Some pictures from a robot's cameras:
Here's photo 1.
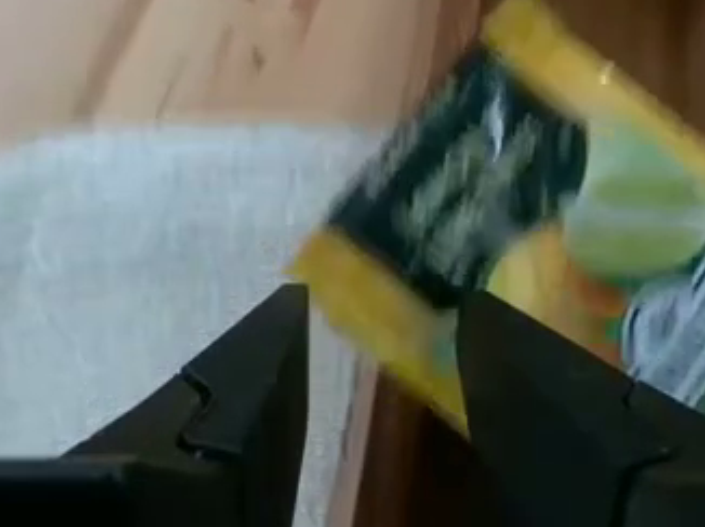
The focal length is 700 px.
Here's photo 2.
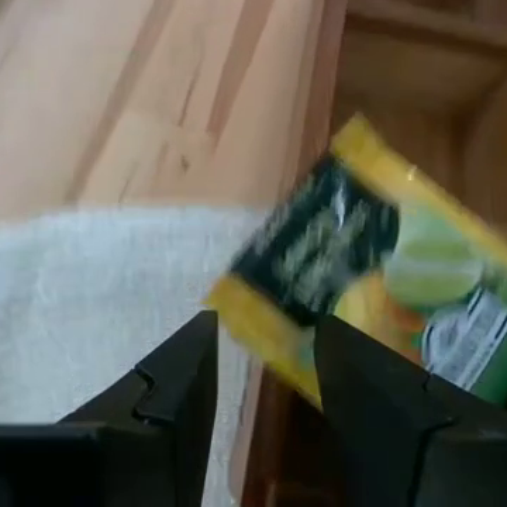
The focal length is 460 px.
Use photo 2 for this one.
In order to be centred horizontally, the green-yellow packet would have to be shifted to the left.
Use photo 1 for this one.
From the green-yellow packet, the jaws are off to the left as seen in the photo.
